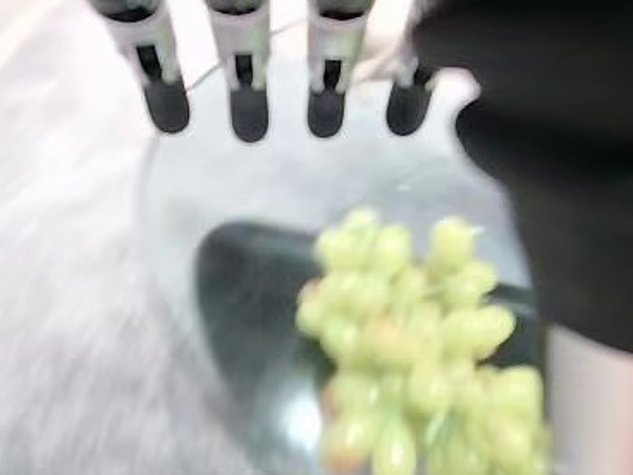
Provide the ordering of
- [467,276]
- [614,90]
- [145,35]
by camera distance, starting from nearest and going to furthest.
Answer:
[614,90], [145,35], [467,276]

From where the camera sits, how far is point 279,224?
343 mm

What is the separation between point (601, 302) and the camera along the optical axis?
6.3 centimetres

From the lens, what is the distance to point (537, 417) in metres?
0.243

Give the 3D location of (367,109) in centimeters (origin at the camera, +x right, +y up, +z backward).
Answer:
(4.1, 10.6, -45.2)

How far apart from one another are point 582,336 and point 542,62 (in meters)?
0.035

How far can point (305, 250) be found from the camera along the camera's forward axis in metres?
0.328

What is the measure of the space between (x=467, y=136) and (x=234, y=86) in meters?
0.090

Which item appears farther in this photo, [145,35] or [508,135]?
[145,35]

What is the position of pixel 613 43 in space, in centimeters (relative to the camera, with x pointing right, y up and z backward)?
(2.4, 1.6, -4.6)

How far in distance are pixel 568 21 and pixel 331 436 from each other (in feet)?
0.756

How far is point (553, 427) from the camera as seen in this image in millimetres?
76

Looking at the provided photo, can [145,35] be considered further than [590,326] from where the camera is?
Yes

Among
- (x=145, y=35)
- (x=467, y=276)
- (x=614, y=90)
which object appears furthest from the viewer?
(x=467, y=276)

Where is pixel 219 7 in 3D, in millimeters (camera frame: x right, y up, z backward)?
(-18, 43, -102)

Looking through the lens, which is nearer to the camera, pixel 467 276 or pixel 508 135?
pixel 508 135

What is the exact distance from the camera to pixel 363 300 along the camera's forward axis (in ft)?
0.902

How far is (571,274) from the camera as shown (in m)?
0.064

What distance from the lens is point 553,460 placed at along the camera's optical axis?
8.0cm

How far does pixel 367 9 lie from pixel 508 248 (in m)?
0.288

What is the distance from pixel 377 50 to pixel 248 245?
223 mm

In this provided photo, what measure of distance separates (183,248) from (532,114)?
0.326 m

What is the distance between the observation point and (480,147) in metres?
0.064
